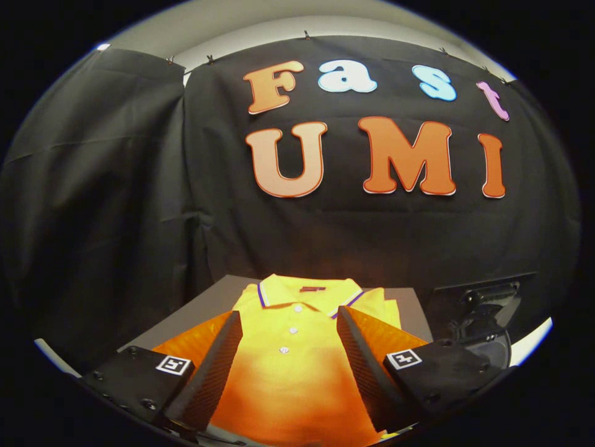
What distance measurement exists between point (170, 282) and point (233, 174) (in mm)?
569

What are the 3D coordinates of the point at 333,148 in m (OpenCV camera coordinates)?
(0.130, -0.307, 0.664)

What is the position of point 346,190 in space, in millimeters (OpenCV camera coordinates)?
(173, -135, 686)

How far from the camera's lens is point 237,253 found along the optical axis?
873 mm

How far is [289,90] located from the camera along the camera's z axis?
645mm

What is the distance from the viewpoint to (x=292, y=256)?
81.0 centimetres

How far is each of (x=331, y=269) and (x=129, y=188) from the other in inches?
32.02

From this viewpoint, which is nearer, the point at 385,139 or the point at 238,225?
the point at 385,139

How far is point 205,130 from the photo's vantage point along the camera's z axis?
0.707m

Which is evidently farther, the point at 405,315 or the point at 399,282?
the point at 399,282

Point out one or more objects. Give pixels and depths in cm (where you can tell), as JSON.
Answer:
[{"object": "washing machine", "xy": [483, 326]}, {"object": "grey table", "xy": [207, 297], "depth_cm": 36.8}, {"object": "pale floor strip", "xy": [532, 342]}, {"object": "folded yellow polo shirt", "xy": [291, 338]}]

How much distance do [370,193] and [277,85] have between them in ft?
2.127

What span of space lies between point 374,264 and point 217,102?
3.425 ft

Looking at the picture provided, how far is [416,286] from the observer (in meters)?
0.685

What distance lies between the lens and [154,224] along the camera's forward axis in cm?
57.3

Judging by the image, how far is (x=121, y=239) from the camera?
441 mm

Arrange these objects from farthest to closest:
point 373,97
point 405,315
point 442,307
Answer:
point 442,307 > point 373,97 > point 405,315

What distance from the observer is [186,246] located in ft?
2.337
